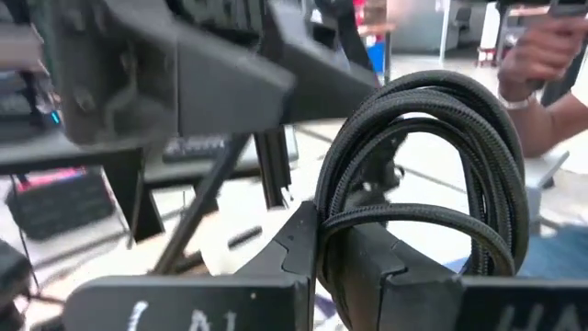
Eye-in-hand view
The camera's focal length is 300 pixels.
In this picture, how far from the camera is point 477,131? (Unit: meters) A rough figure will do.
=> I'd say 0.08 m.
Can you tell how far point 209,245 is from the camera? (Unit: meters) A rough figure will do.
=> Looks like 0.44 m.
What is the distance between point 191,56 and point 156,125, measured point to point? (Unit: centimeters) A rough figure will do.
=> The distance is about 3 cm.
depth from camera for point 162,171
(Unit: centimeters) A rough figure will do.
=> Approximately 65 cm.
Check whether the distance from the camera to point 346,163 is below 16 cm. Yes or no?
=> Yes.
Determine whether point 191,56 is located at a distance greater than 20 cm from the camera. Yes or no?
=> No.
